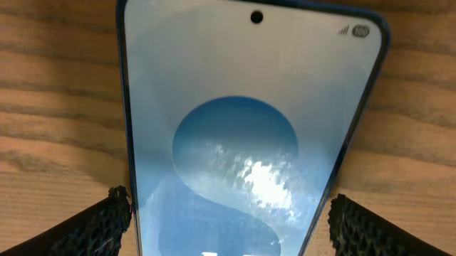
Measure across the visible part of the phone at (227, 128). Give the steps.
Physical span ≈ 7.8 cm
Edges: (126, 128), (354, 128)
Apparent span = 354 − 126 = 228 px
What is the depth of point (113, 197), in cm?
9.5
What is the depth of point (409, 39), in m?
0.071
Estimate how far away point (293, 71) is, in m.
0.070
